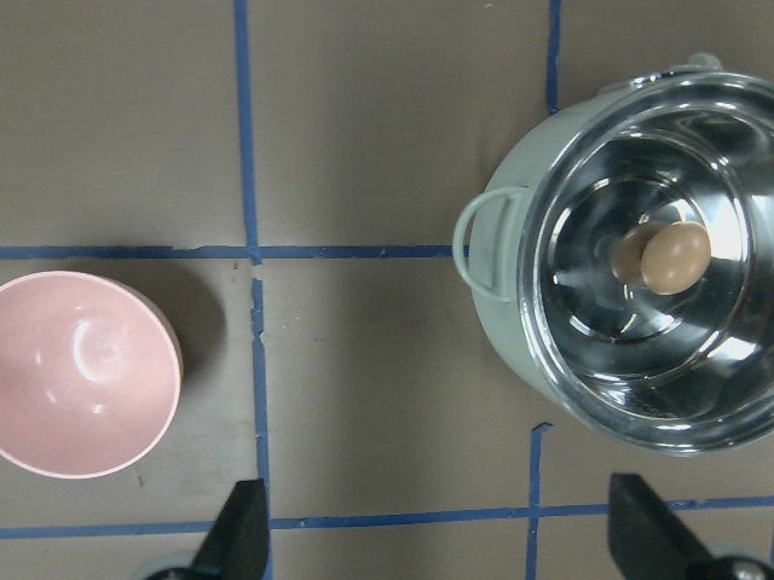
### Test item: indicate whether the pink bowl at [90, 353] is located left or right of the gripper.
left

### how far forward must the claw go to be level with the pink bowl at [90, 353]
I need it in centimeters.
28.4 centimetres

